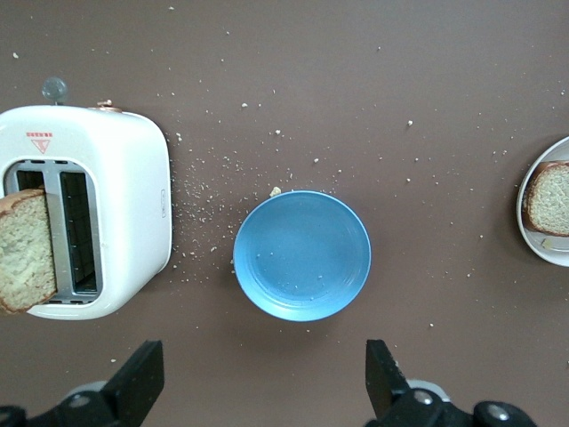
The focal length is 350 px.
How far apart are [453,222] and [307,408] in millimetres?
390

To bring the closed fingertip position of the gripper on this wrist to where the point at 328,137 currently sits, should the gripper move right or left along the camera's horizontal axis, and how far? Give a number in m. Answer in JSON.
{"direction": "right", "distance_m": 0.068}

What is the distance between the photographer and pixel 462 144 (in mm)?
487

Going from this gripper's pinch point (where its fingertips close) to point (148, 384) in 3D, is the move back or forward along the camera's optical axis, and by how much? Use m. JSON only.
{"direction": "back", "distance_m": 0.030}

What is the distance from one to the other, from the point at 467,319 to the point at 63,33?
2.347 feet

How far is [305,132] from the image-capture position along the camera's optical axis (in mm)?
481

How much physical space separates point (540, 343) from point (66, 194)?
0.710m

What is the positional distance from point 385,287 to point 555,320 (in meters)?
0.286

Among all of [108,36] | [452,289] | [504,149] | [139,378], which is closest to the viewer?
[139,378]

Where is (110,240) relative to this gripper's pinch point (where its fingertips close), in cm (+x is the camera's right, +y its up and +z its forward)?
(-16.8, 3.9, 18.1)

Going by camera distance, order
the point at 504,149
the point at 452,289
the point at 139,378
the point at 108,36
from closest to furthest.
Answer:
the point at 139,378, the point at 108,36, the point at 504,149, the point at 452,289

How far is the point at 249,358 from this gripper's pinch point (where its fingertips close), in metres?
0.432

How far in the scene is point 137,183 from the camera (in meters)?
0.378

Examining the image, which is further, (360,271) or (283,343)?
(283,343)

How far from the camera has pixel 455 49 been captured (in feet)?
1.504

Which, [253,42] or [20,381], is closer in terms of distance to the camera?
[253,42]

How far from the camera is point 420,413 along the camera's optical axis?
96mm

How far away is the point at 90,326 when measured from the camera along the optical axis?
0.541 m

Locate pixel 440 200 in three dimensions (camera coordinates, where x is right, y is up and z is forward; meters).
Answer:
(0.225, 0.025, 0.504)

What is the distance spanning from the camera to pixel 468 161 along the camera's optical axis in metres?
0.492

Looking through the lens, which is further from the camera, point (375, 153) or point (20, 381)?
point (20, 381)

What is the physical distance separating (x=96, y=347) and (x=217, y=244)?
26.7 centimetres

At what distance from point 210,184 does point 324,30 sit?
25.9 cm

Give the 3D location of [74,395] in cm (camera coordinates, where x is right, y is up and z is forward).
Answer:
(-6.6, -5.5, 10.5)

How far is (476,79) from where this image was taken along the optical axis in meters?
0.467

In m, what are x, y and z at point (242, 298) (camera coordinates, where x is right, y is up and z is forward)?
(-0.070, -0.126, 0.535)

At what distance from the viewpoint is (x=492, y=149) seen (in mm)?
488
